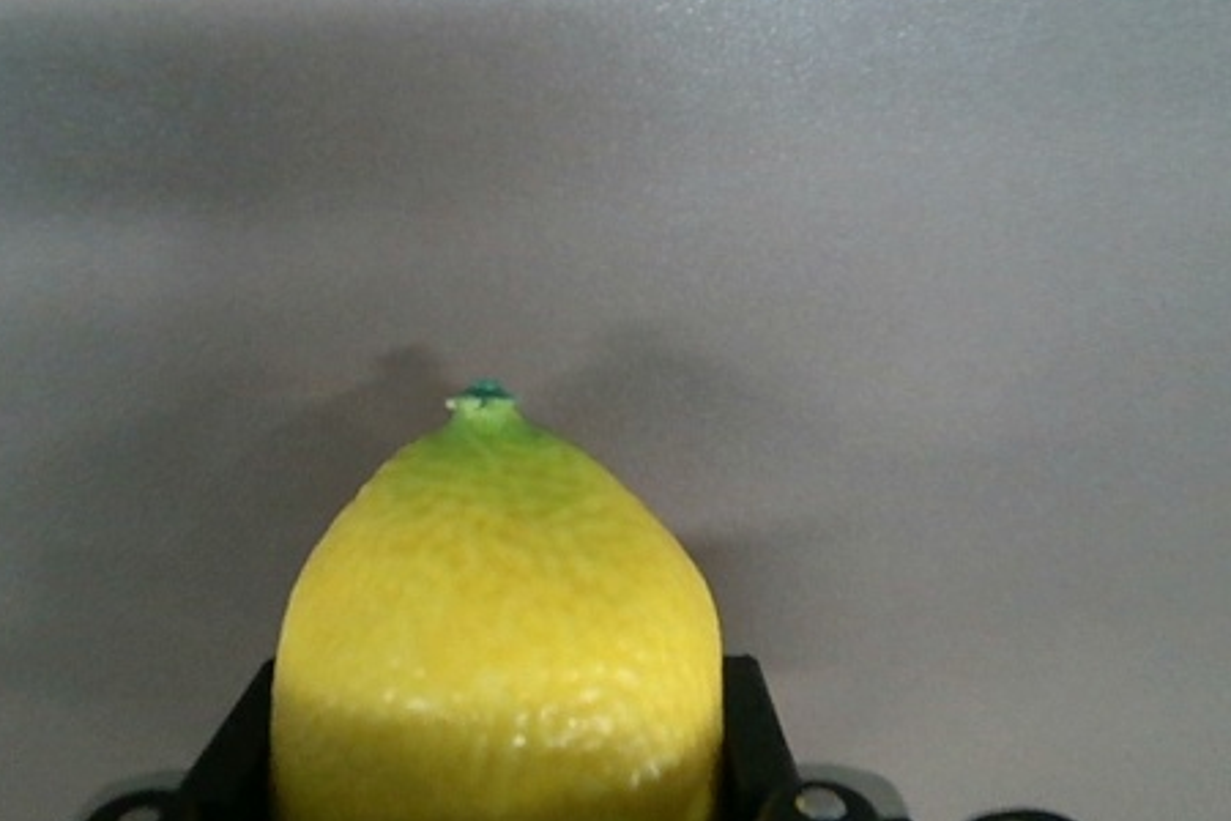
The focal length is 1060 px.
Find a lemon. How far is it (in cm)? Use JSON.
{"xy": [499, 691], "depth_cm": 11.3}
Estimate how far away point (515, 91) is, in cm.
15.6
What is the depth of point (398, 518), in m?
0.129
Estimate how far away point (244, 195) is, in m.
0.157
